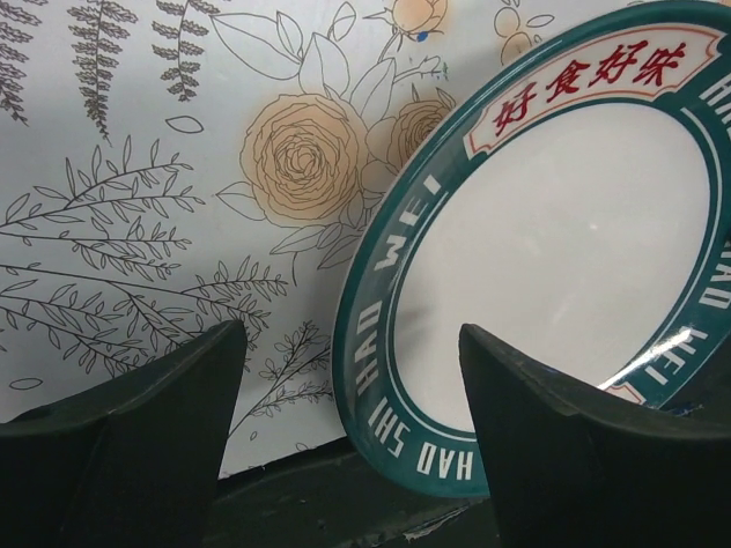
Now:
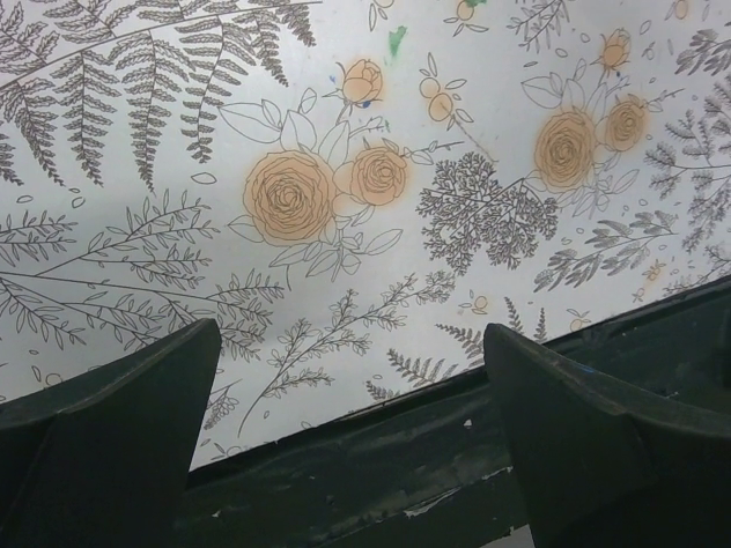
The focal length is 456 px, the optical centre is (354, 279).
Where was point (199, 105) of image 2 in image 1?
[182, 10]
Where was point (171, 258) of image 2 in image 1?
[133, 237]
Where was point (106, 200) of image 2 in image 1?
[34, 146]
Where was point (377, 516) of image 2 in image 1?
[373, 539]
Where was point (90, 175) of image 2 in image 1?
[6, 104]
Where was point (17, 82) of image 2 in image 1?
out of view
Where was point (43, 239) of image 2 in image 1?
out of view
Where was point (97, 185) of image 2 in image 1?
[18, 122]
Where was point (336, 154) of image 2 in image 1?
[373, 105]
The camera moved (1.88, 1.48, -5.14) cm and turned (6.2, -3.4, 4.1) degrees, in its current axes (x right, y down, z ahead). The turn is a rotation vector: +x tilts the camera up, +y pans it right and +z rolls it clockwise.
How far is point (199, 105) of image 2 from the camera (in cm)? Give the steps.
In image 1: (182, 10)
Lens distortion: small
Without the rotation = (182, 10) rotated by (-6.2, 3.4, -4.1) degrees = (205, 88)
Shift in y = 88 - 105 = -17 px
Pixels from centre = 88 - 279 = -191 px
Depth = (focal length × move down - pixels from centre × move ahead) / shift = (456 × 1.48 - (-191) × (-5.14)) / (-17) = (674.88 - 981.74) / (-17) = -306.86 / (-17) = 18.1 cm
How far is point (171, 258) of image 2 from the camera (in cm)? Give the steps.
In image 1: (133, 237)
Lens distortion: small
Without the rotation = (133, 237) rotated by (-6.2, 3.4, -4.1) degrees = (165, 301)
Shift in y = 301 - 258 = 43 px
Pixels from centre = 301 - 279 = 22 px
Depth = (focal length × move down - pixels from centre × move ahead) / shift = (456 × 1.48 - 22 × (-5.14)) / 43 = (674.88 - (-113.08)) / 43 = 787.96 / 43 = 18.3 cm
